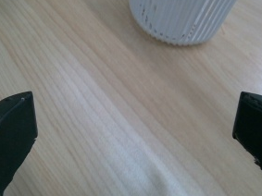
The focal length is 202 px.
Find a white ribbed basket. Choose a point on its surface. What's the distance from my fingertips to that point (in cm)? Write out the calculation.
Where the fingertips would meet: pixel (132, 97), depth: about 11.2 cm
White ribbed basket: pixel (188, 10), depth: about 18.9 cm
Ahead = object depth - fingertip depth = 18.9 - 11.2 = 7.7 cm
Right of the fingertips: about 5.9 cm
Down from the fingertips: about -7.7 cm
Distance = sqrt(ahead^2 + right^2 + down^2) = sqrt(7.7^2 + 5.9^2 + (-7.7)^2) = 12.4 cm
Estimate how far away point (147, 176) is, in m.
0.153
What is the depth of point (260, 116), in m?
0.073
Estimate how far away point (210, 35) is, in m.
0.220
